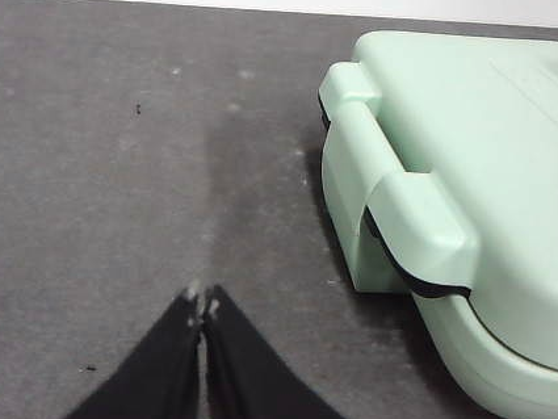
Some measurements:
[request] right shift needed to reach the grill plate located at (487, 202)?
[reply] Yes.
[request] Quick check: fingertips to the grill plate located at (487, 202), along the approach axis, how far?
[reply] Approx. 10.4 cm.
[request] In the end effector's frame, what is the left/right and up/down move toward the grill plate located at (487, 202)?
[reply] Right 10.8 cm and down 2.3 cm.
